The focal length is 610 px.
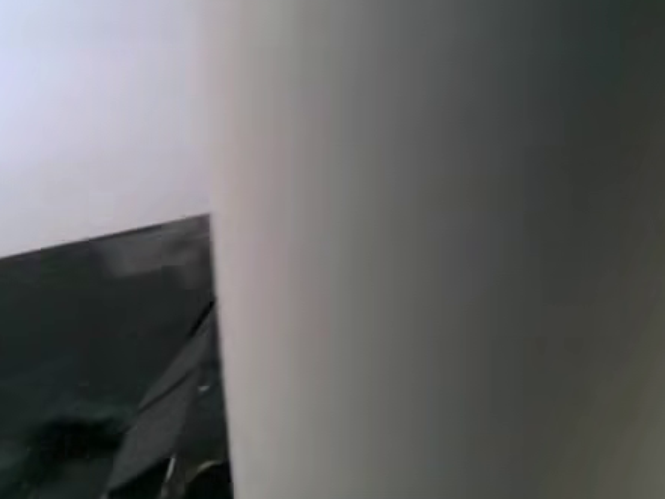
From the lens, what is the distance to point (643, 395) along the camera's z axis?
0.203ft

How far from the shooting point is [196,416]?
0.069 metres

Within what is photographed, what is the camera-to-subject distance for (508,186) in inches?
2.06

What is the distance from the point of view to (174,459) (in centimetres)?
6.6

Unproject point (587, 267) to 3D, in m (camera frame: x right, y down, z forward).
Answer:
(0.023, 0.002, 0.055)

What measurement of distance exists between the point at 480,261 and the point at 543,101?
0.049 ft

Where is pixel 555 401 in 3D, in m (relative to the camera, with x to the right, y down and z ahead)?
(0.022, 0.015, 0.061)

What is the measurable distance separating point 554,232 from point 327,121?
22 millimetres

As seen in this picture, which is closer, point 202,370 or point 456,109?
point 456,109

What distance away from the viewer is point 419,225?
0.179ft

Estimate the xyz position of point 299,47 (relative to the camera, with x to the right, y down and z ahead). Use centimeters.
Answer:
(-0.3, -1.8, 5.2)

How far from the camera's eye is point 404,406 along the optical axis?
63 mm

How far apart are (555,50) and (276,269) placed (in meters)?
0.033

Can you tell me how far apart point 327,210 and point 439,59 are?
0.017 m

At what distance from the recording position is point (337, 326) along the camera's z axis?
6.2 cm

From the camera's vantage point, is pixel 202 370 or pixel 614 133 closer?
pixel 614 133

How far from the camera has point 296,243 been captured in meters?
0.060

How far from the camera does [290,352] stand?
66 millimetres

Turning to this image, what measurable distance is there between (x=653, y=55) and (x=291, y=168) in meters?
0.032
